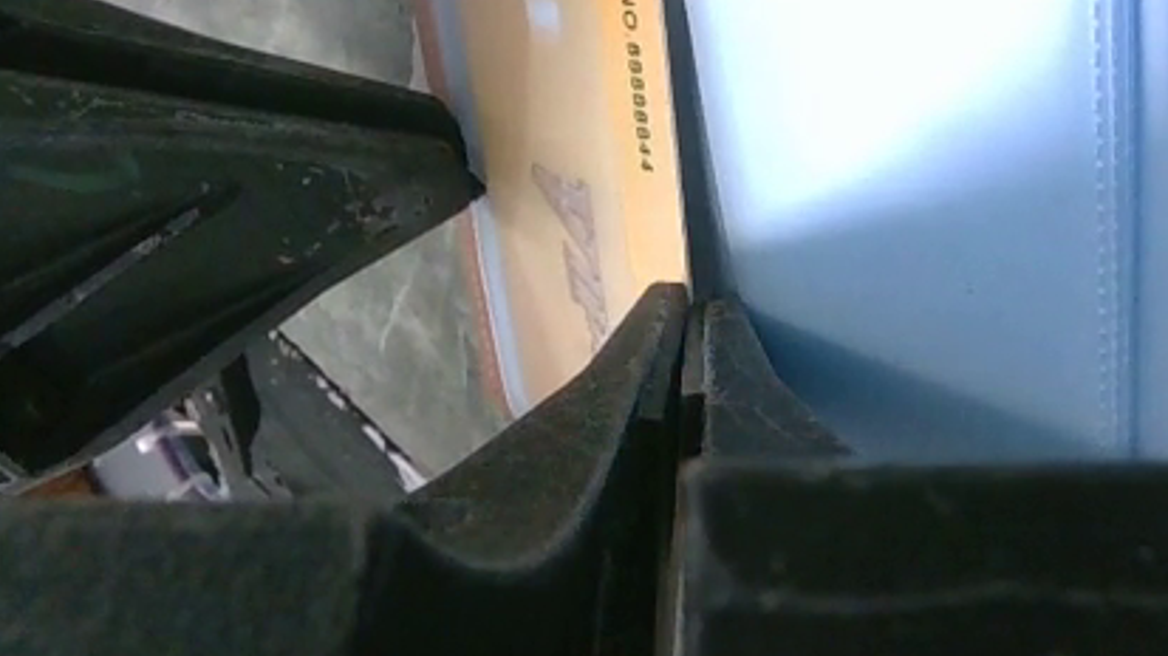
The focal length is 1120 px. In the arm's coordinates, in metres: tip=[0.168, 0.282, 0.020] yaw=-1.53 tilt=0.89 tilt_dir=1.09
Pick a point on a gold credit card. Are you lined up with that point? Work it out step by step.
Gold credit card: at (561, 15)
Where the gripper would land, going straight down: (770, 272)
Error right in the image ≈ -0.030 m
Error up in the image ≈ 0.032 m
Image right, in the arm's axes = (cos(yaw), sin(yaw)) = (cos(-1.53), sin(-1.53)) = (0.041, -0.999)
Image up, in the arm's axes = (-sin(yaw), cos(yaw)) = (0.999, 0.041)
Move = error right × image right + error up × image up = -0.030 × (0.041, -0.999) + 0.032 × (0.999, 0.041) = (0.031, 0.031) m
Goal = tip + move = (0.168, 0.282) + (0.031, 0.031) = (0.199, 0.313) m
Distance to move = √(0.031² + 0.031²) = 0.044 m
Lined up (within 0.02 m)? 0.044 ≥ 0.02, so no
